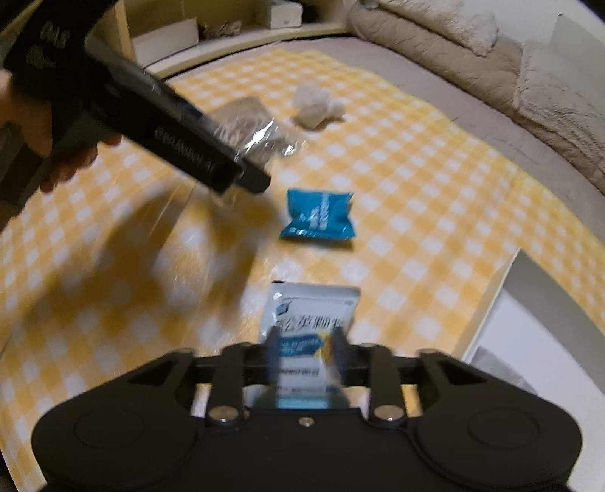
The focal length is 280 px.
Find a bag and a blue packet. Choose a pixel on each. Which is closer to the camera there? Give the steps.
Bag: at (250, 128), depth ~ 18.3 cm
Blue packet: at (318, 215), depth ~ 24.7 cm
Comparison: 18.3 < 24.7
Closer to the camera: bag
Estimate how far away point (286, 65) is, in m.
0.45
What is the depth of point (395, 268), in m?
0.24
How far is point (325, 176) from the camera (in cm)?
30.0
